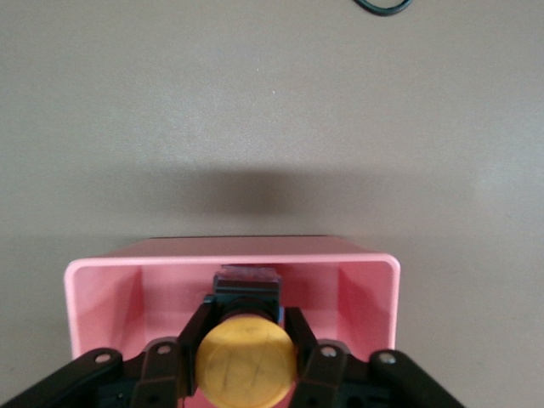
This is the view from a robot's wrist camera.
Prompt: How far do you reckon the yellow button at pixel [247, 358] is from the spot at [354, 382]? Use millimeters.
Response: 39 millimeters

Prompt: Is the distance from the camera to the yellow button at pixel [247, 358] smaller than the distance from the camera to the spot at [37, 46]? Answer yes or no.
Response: yes

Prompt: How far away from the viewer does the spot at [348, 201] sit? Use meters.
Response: 0.217 meters

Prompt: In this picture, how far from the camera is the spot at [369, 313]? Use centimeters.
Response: 17.8 centimeters

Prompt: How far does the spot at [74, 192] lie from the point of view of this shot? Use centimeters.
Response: 20.2 centimeters

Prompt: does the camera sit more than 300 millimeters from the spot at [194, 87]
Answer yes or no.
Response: no

